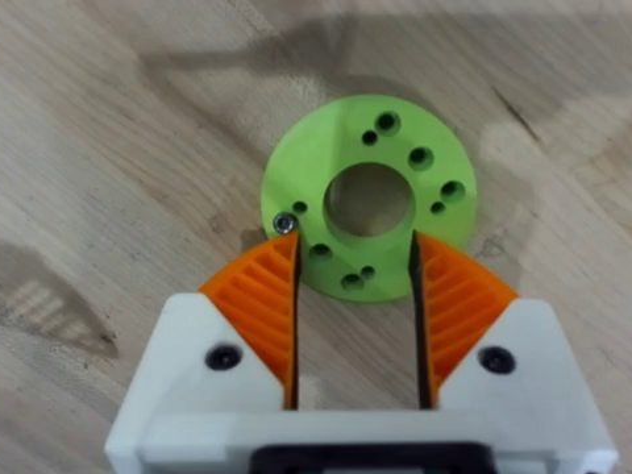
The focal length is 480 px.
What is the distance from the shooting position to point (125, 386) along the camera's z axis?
0.253 m

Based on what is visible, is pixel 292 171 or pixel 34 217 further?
pixel 34 217

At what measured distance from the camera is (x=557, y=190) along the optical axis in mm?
208

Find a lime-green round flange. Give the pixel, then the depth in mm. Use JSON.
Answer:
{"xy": [370, 194], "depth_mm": 213}

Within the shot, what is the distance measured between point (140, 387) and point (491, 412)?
0.302 feet

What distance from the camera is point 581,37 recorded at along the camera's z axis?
18.9 centimetres

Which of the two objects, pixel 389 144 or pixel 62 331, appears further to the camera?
pixel 62 331

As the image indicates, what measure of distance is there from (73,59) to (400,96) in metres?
0.137

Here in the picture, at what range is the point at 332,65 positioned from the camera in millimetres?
199

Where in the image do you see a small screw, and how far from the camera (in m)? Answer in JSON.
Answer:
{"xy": [285, 225], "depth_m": 0.195}

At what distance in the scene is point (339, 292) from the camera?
19.8cm

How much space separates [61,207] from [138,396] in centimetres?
12.9

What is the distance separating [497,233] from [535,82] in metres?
0.067

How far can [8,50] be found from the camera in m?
0.206

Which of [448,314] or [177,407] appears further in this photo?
[448,314]

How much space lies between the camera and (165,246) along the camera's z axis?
228mm

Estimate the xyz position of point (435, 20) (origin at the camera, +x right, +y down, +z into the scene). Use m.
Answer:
(0.048, -0.088, 0.191)

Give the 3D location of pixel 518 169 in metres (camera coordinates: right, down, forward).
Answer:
(0.089, -0.030, 0.206)

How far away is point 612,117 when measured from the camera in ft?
0.647
